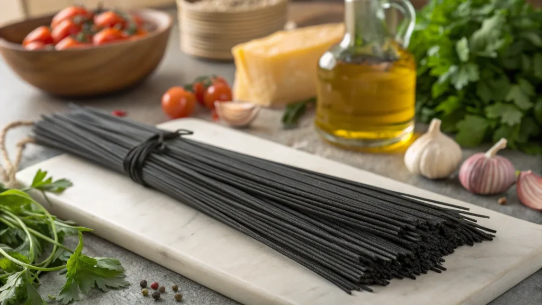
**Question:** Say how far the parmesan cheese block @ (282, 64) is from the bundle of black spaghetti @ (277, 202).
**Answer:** ~219 mm

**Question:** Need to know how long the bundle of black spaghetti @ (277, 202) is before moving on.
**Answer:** ~269 mm

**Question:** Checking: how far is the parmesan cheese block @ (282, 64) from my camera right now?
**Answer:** ~700 mm

